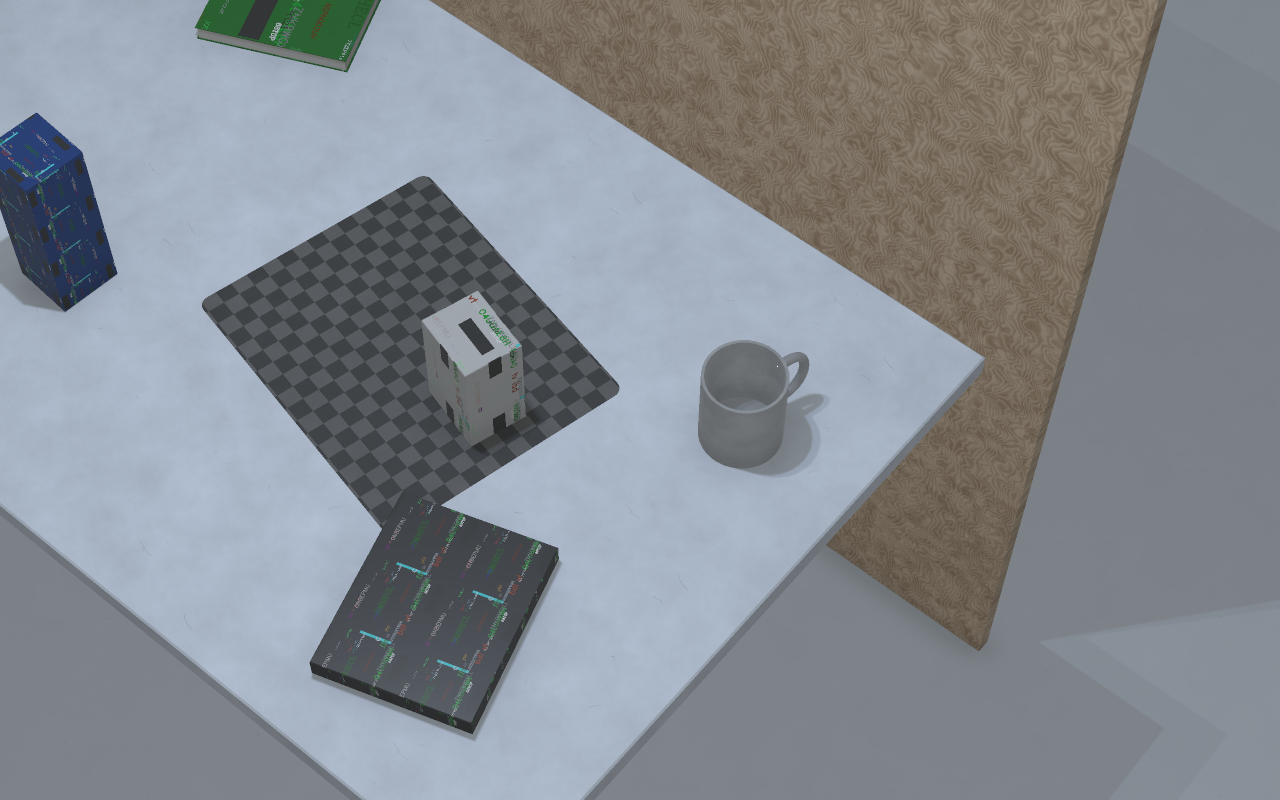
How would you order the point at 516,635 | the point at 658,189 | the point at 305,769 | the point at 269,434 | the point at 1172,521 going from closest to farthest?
the point at 516,635 < the point at 269,434 < the point at 658,189 < the point at 305,769 < the point at 1172,521

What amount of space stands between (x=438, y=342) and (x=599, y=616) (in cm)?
29.8

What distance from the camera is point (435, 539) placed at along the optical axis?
2.23 meters

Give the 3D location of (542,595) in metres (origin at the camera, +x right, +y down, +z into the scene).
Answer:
(-0.091, 0.183, 2.222)

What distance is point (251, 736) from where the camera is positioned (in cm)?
309.2

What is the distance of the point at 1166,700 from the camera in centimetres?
313.3

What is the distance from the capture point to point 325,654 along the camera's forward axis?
2.16 m

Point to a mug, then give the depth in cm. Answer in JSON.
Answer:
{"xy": [746, 389], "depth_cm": 233.1}

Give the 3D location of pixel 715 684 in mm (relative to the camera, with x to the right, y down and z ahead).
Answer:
(100, 376, 3140)

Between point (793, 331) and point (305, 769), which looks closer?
point (793, 331)

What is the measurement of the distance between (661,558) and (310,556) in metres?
0.33

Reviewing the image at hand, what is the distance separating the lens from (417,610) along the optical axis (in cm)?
218.6

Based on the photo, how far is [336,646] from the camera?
7.103ft

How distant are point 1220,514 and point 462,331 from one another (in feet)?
4.76

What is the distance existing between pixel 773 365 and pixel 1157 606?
114.0cm

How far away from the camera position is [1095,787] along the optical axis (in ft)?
10.05

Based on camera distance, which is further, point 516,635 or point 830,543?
point 830,543

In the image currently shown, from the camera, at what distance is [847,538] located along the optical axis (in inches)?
126.16
